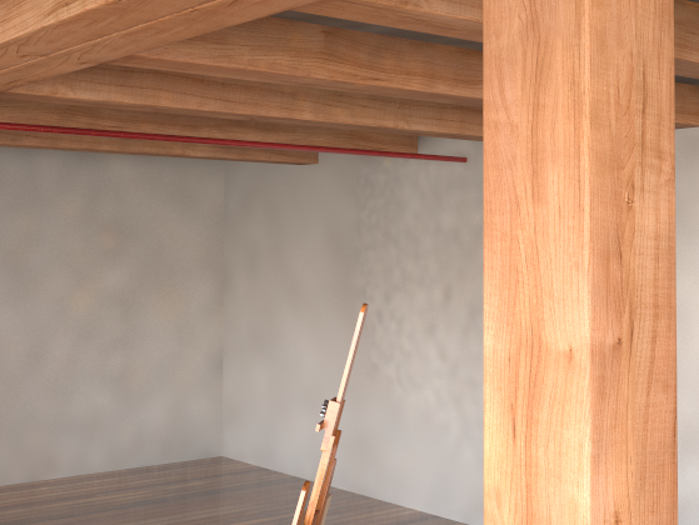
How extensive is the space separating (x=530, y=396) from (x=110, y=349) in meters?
9.62

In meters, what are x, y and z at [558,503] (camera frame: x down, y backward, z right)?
(0.48, -2.24, 0.42)

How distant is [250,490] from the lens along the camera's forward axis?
417 inches

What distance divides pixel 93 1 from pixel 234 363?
8.71 meters

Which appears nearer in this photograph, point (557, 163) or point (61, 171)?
point (557, 163)

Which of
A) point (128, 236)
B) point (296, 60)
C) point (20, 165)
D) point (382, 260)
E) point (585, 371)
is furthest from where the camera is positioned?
point (128, 236)

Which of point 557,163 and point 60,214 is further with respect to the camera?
point 60,214

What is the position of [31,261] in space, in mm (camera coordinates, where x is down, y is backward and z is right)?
(-10, -10923, -3119)

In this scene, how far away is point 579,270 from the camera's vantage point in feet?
7.18

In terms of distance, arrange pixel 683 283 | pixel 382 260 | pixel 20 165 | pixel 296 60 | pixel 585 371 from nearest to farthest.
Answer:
pixel 585 371 → pixel 296 60 → pixel 683 283 → pixel 382 260 → pixel 20 165

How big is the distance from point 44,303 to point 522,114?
936cm

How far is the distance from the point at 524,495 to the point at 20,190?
9.32 m

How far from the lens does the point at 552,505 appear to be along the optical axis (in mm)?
2252

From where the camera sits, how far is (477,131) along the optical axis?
8.15m

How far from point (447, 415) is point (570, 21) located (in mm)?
7528

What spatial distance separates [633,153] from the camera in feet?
7.41

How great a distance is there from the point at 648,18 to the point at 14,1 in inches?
107

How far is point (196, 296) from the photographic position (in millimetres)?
12084

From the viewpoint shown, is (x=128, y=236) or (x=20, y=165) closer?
(x=20, y=165)

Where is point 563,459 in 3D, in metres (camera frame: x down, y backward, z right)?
(0.39, -2.23, 0.43)

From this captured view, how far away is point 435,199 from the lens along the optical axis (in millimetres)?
9588

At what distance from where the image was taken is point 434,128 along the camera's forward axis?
7887 millimetres

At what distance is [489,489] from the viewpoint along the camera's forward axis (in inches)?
94.0
